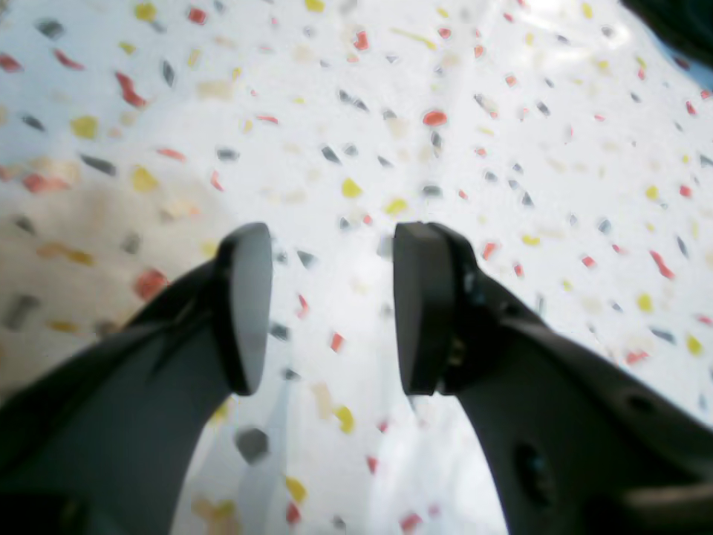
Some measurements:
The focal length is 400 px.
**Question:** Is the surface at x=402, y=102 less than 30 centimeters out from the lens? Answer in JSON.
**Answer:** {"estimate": true}

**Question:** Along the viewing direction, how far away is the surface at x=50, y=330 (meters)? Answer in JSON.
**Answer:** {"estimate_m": 0.163}

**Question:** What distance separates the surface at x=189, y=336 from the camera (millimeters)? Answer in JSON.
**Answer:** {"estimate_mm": 79}

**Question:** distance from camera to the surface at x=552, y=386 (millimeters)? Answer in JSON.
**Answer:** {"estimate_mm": 66}

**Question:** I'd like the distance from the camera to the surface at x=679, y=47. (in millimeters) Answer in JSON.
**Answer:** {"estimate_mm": 294}

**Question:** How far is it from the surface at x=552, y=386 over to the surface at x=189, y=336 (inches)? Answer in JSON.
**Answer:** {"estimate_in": 2.6}

